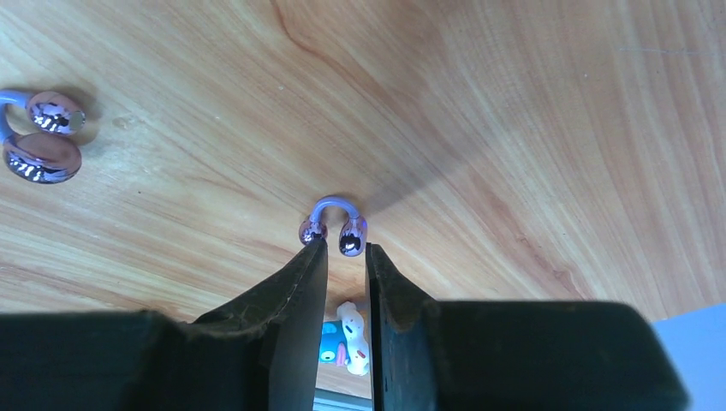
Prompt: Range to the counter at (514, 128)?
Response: approximately 13.2 cm

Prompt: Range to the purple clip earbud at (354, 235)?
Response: approximately 15.8 cm

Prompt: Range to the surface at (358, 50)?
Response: approximately 10.6 cm

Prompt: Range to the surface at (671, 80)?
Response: approximately 12.1 cm

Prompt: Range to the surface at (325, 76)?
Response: approximately 11.1 cm

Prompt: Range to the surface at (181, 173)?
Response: approximately 13.6 cm

